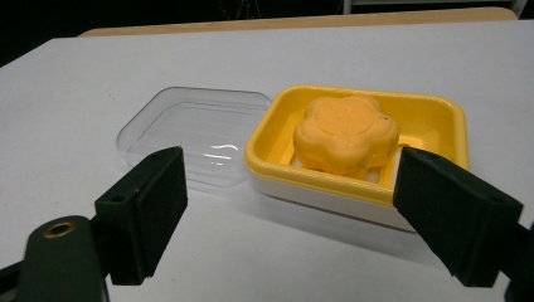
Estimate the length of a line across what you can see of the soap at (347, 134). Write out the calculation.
Actual span ~ 6.1 cm
Edges: (298, 124), (397, 144)
Apparent span = sqrt((397 - 298)**2 + (144 - 124)**2) = 101 px
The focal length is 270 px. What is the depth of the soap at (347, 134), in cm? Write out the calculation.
Depth = focal length * actual span / apparent span = 270 * 6.1 / 101 = 16.3 cm
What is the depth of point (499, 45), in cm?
27.6
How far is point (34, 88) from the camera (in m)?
0.40
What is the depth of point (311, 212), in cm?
18.1
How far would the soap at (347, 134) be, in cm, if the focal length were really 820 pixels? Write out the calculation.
Depth = focal length * actual span / apparent span = 820 * 6.1 / 101 = 49.5 cm
